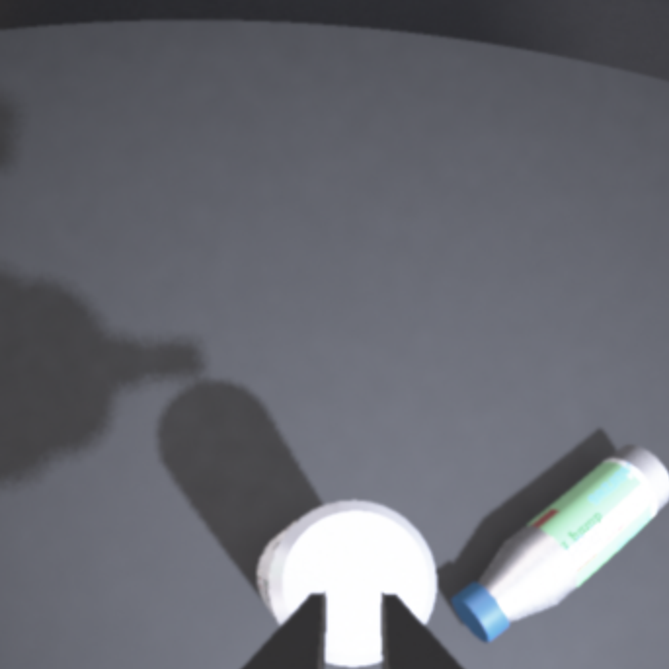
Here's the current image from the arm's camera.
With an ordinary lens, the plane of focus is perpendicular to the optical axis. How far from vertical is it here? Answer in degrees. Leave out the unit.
67
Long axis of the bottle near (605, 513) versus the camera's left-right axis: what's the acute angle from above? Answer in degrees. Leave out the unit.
32
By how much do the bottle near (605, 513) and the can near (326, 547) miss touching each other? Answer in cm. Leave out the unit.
4.5
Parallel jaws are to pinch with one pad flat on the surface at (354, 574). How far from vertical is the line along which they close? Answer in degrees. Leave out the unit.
0
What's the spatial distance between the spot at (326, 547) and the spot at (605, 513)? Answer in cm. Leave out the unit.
18.3
